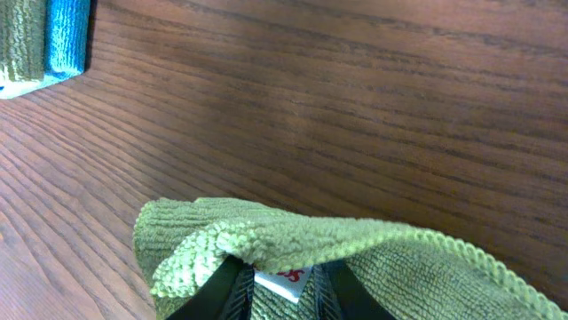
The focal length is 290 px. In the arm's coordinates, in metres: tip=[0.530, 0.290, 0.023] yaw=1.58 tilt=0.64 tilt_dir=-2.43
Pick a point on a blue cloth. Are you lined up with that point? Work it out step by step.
Blue cloth: at (67, 28)
Going straight down, the gripper lands at: (280, 264)
Offset right in the picture ≈ -0.156 m
Offset up in the picture ≈ 0.120 m
Picture right, in the arm's axes = (cos(yaw), sin(yaw)) = (cos(1.58), sin(1.58)) = (-0.009, 1.000)
Picture up, in the arm's axes = (-sin(yaw), cos(yaw)) = (-1.000, -0.009)
Move = offset right × picture right + offset up × picture up = -0.156 × (-0.009, 1.000) + 0.120 × (-1.000, -0.009) = (-0.119, -0.157) m
Goal = tip + move = (0.530, 0.290) + (-0.119, -0.157) = (0.411, 0.133) m
Length of the move = √((-0.119)² + (-0.157)²) = 0.197 m
Lined up (within 0.02 m)? 0.197 ≥ 0.02, so no
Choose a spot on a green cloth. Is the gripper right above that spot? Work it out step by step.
Green cloth: at (430, 276)
Going straight down, the gripper lands at: (280, 264)
Offset right in the picture ≈ 0.044 m
Offset up in the picture ≈ -0.003 m
Picture right, in the arm's axes = (cos(yaw), sin(yaw)) = (cos(1.58), sin(1.58)) = (-0.009, 1.000)
Picture up, in the arm's axes = (-sin(yaw), cos(yaw)) = (-1.000, -0.009)
Move = offset right × picture right + offset up × picture up = 0.044 × (-0.009, 1.000) + (-0.003) × (-1.000, -0.009) = (0.003, 0.044) m
Goal = tip + move = (0.530, 0.290) + (0.003, 0.044) = (0.533, 0.334) m
Length of the move = √(0.003² + 0.044²) = 0.044 m
Lined up (within 0.02 m)? 0.044 ≥ 0.02, so no
